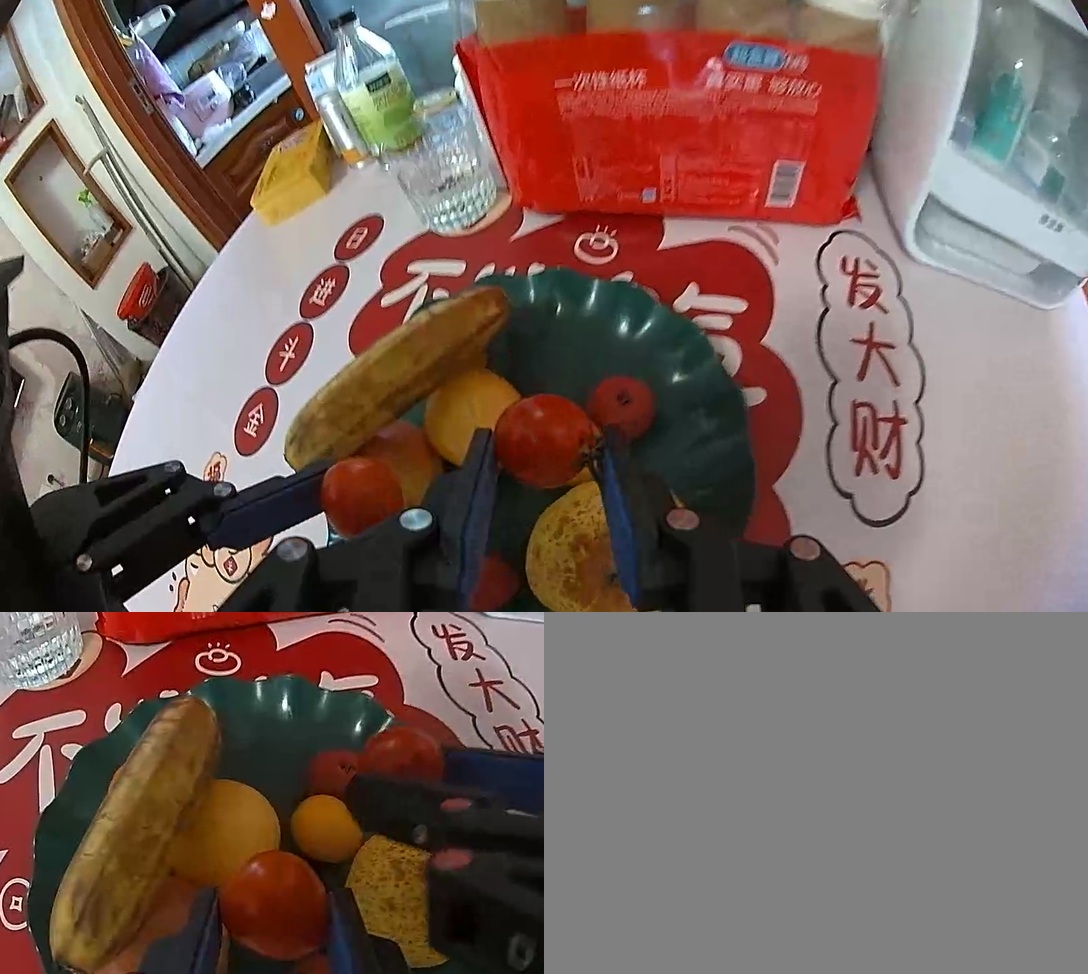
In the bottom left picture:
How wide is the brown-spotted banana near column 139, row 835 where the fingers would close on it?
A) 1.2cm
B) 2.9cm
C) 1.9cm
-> B)
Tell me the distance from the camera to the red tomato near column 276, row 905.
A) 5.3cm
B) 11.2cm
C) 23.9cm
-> B)
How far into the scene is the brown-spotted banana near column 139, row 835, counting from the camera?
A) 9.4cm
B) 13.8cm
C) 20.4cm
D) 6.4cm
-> B)
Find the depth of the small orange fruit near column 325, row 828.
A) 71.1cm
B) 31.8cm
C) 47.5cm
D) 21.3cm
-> D)
